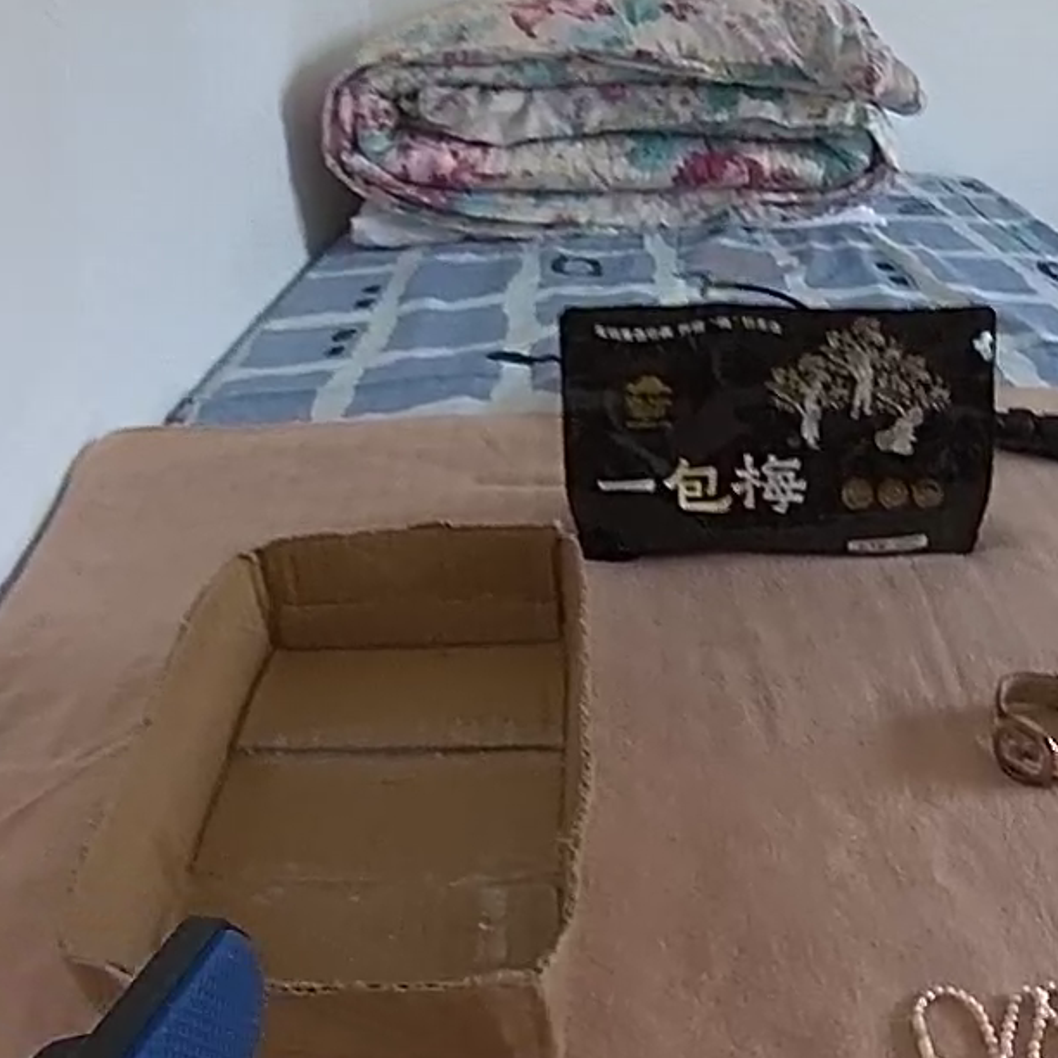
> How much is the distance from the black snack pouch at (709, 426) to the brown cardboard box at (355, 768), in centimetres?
26.0
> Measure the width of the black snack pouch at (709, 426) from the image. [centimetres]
13.5
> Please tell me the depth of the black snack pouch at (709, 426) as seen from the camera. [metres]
0.566
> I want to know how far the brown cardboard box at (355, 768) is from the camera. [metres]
0.446
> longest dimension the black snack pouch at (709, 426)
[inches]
9.2
